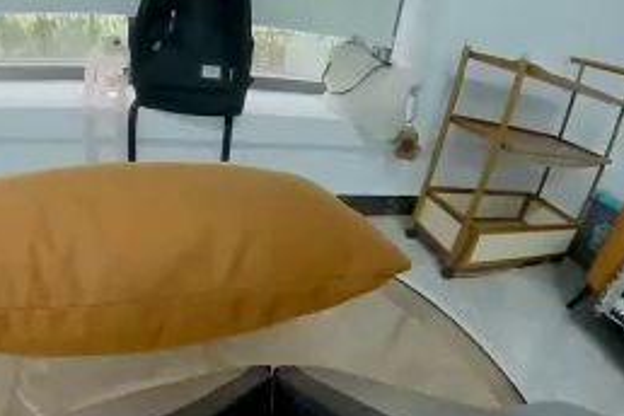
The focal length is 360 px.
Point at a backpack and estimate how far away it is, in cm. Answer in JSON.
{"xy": [192, 18], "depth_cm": 87.6}
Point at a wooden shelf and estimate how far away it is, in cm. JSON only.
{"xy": [523, 146], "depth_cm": 88.9}
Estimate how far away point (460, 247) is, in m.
1.008
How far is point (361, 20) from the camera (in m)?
1.125
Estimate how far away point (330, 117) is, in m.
1.088
